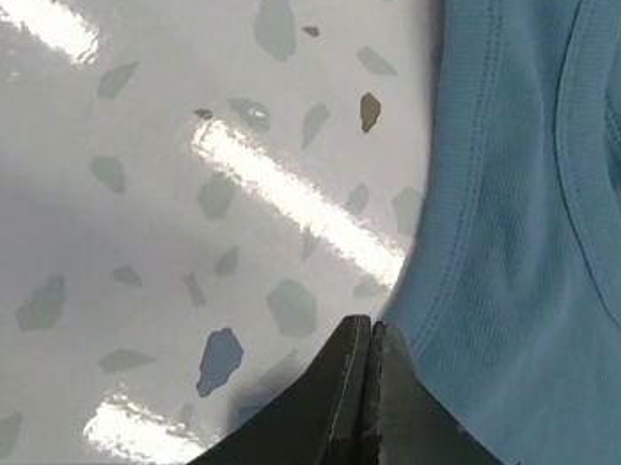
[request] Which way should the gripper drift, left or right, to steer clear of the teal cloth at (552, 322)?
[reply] left
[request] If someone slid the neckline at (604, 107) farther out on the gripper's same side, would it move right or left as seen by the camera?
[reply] right
